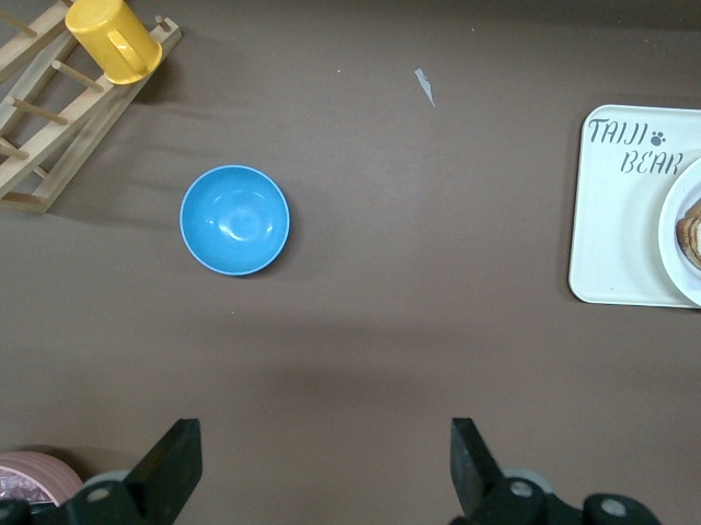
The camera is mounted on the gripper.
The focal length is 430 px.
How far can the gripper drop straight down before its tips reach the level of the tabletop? The drop is 0.414 metres.
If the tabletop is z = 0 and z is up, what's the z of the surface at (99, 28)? Its height is 0.119 metres.
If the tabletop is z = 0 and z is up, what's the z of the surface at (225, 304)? Its height is 0.000 metres.
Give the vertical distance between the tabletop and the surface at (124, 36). Its height is 0.108 metres.
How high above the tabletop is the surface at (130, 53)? It's 0.101 metres up.
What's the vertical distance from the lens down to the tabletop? It's 0.574 metres up.
